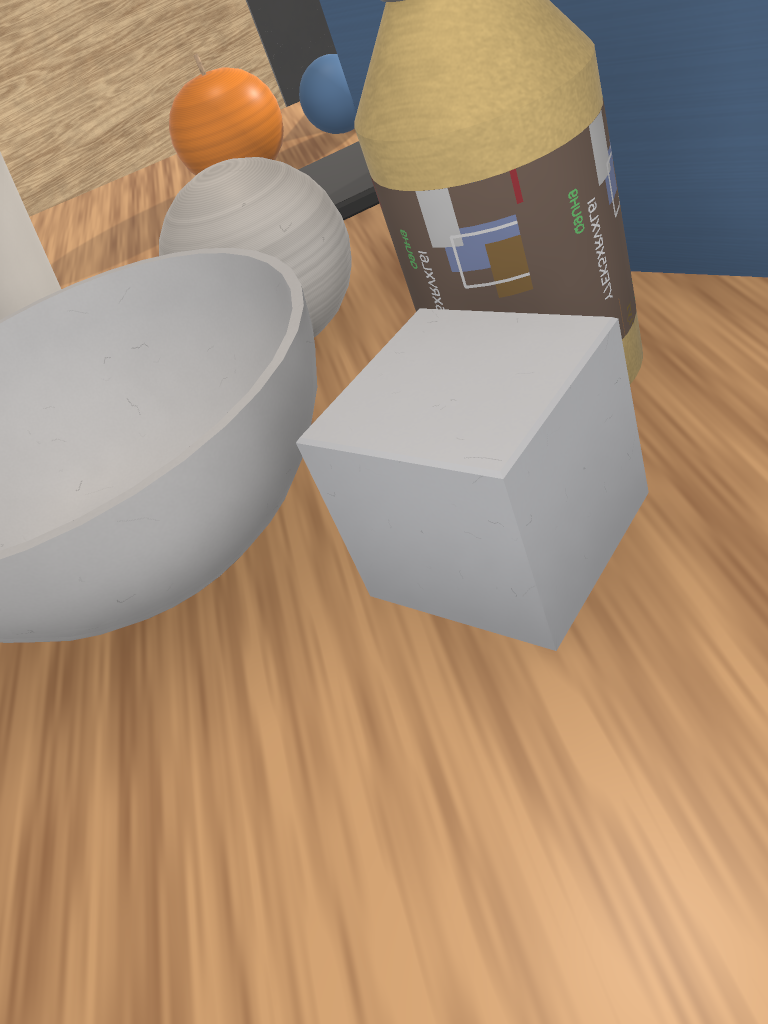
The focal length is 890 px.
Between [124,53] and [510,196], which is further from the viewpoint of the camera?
[124,53]

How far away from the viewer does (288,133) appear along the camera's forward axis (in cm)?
53.4

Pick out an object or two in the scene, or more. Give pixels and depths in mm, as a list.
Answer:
- ball [327,96]: 471 mm
- cube [485,467]: 160 mm

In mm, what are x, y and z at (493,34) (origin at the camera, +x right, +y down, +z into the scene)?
(23, -102, 191)

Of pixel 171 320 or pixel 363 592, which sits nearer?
pixel 363 592

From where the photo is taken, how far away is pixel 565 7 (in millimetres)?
246

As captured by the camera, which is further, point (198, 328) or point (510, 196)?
point (198, 328)

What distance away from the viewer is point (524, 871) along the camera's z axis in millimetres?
156

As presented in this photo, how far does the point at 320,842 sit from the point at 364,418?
0.278 ft

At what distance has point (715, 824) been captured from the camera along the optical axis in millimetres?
151

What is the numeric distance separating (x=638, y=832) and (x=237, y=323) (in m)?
0.188

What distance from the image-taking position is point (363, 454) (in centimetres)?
17.6

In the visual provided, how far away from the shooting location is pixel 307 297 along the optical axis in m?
0.293

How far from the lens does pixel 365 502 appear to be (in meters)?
0.188

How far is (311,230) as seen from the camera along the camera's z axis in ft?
0.944

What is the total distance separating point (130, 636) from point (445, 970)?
0.412 ft

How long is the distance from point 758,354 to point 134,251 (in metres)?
0.336

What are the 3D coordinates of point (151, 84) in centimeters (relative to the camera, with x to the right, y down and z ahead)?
(-90.3, -166.0, 345.9)
